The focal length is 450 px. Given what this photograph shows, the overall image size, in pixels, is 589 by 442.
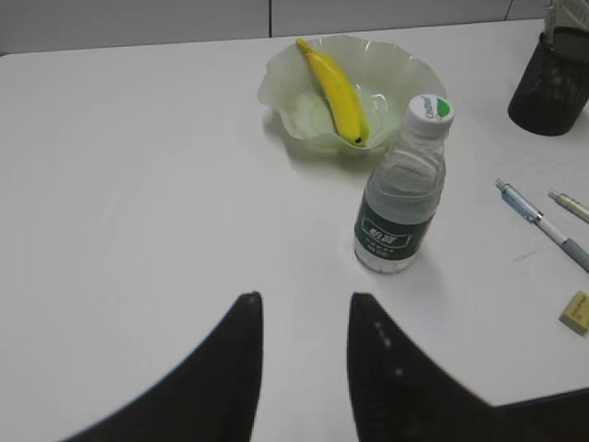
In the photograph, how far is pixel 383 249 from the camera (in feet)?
1.244

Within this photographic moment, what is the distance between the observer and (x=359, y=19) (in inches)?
27.51

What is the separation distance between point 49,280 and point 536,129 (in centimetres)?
54.8

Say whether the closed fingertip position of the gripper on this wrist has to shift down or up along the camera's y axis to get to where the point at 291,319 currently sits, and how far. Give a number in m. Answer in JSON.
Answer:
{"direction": "down", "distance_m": 0.061}

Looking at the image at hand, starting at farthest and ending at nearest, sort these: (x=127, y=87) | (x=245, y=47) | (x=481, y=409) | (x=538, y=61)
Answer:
(x=245, y=47)
(x=127, y=87)
(x=538, y=61)
(x=481, y=409)

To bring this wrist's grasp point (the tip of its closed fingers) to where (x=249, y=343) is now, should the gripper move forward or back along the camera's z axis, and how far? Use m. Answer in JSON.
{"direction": "back", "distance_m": 0.025}

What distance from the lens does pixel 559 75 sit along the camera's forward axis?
0.502 metres

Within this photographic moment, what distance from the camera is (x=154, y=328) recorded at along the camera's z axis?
1.213 ft

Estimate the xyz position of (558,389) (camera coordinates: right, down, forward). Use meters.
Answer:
(0.202, 0.142, 0.349)

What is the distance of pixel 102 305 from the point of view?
0.382m

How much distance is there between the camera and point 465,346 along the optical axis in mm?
369

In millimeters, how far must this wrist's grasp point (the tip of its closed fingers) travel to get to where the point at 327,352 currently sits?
256

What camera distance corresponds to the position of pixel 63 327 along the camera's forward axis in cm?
36.7

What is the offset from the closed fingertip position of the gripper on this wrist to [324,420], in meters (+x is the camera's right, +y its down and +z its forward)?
(0.019, 0.120, 0.207)

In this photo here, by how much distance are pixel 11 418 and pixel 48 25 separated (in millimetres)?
507

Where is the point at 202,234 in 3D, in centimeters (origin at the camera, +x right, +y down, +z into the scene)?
(-8.8, 2.9, 43.5)

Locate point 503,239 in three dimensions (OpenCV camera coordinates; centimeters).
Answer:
(20.4, 3.5, 44.4)

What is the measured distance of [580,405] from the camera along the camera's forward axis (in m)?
0.344

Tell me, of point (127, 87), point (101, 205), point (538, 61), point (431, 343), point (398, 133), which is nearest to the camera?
point (398, 133)

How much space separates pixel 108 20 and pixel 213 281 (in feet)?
1.417

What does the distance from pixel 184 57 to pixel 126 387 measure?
0.457 metres

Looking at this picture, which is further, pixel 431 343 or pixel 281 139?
pixel 281 139

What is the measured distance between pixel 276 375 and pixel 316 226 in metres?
0.150

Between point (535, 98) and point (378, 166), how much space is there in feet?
0.967

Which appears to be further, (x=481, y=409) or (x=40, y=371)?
(x=40, y=371)

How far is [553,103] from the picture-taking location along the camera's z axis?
1.715 ft
